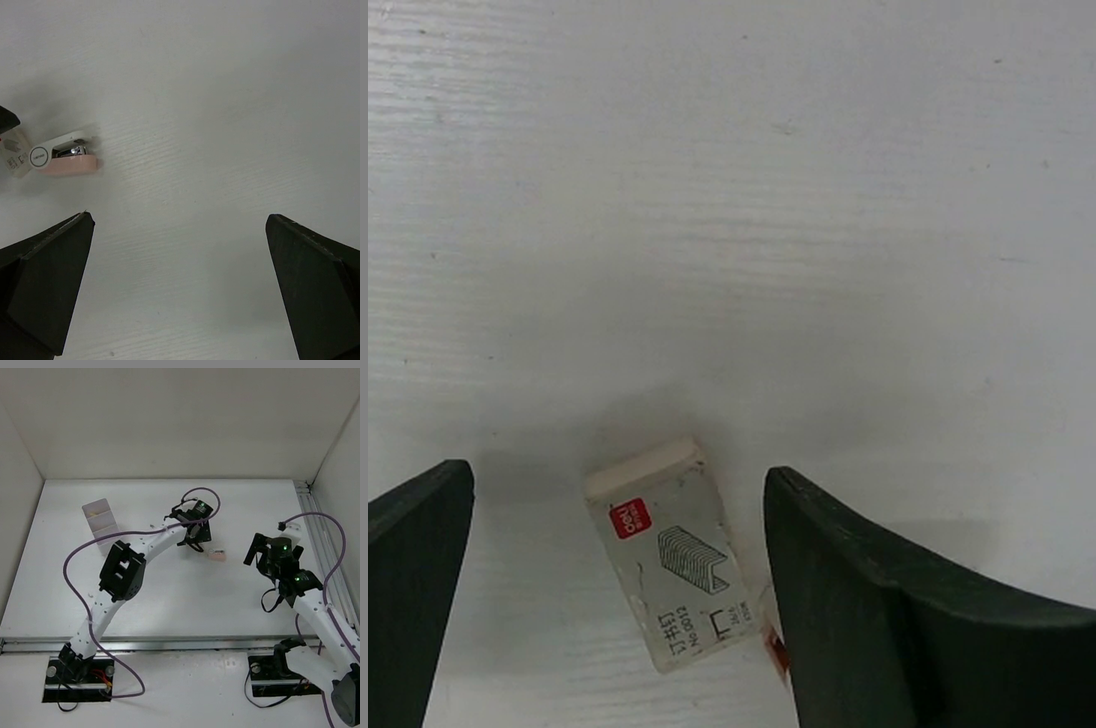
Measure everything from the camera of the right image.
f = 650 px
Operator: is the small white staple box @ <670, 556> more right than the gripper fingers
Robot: yes
